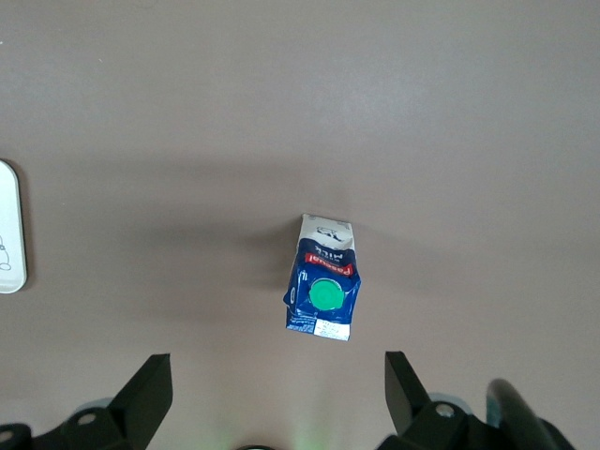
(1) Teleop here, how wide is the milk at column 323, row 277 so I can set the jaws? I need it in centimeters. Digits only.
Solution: 7.4
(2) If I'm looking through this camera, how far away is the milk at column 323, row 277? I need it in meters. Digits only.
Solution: 0.383
